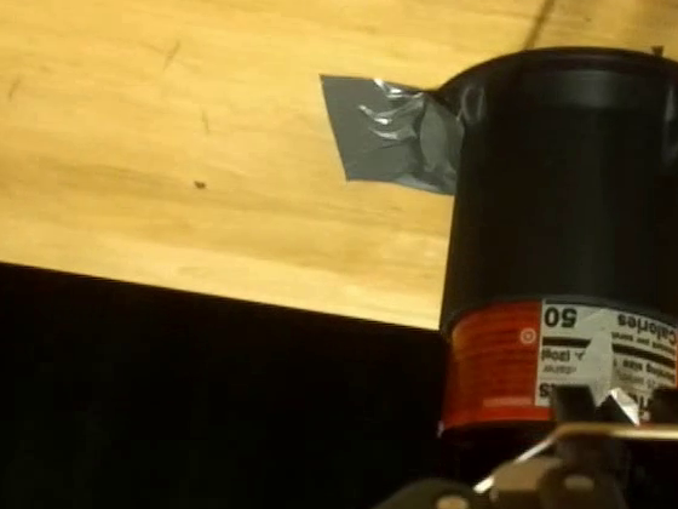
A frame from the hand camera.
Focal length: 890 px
### Identify the one closer to the camera: the point at (145, 440) or the point at (670, 50).
Out of the point at (145, 440) and the point at (670, 50), closest to the camera is the point at (670, 50).

### From this vantage point, how far off is the point at (42, 341) in centimeters?
The point at (42, 341) lies at roughly 72.5 centimeters from the camera.

### Camera-to-point at (528, 329) range in centimeters?
From the lens, the point at (528, 329) is about 23.1 centimeters away.

### Which of these is closer to the viewer: the point at (196, 457) or the point at (505, 120)?
Measured from the camera, the closer of the point at (196, 457) and the point at (505, 120) is the point at (505, 120).

### Report the depth value at the point at (10, 104). Use centimeters.
The estimated depth of the point at (10, 104) from the camera is 33.0 centimeters.

### In three-dimensional space, how far apart are the point at (196, 457) and the point at (10, 104) in centimeters?
The distance from the point at (196, 457) to the point at (10, 104) is 41.4 centimeters.

